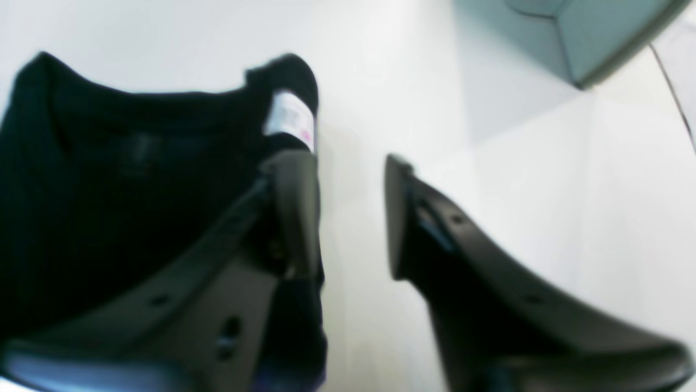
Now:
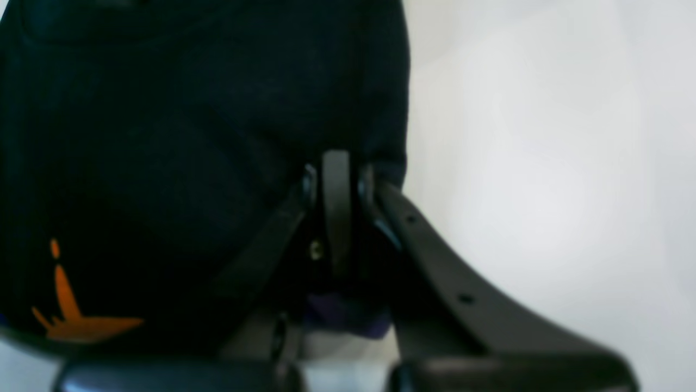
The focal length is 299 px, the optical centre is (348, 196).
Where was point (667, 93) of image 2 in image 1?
[501, 228]
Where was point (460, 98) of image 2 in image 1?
[374, 230]
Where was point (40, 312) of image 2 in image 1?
out of view
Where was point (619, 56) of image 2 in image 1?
[473, 203]
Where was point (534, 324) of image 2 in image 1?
on the gripper
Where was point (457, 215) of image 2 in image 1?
[371, 316]
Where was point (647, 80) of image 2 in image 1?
[489, 219]
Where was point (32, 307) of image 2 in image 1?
out of view
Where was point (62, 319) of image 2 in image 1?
out of view
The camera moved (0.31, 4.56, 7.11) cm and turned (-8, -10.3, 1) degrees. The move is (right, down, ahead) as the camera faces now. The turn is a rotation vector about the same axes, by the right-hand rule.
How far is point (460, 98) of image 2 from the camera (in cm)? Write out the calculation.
Same point in image 1: (374, 230)
Lens distortion: small
With the camera's turn undone = (374, 230) rotated by (8, 10.3, -1) degrees = (430, 187)
Shift in y = 187 - 98 = 89 px
Pixels from centre = 187 - 196 = -9 px
Depth = (focal length * move down - pixels from centre * move ahead) / shift = (299 * 4.56 - (-9) * 7.11) / 89 = (1363.44 - (-63.99)) / 89 = 1427.43 / 89 = 16.0 cm
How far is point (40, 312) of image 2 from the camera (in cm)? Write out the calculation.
Same point in image 1: out of view, so can't triangulate
Depth: about 13.3 cm
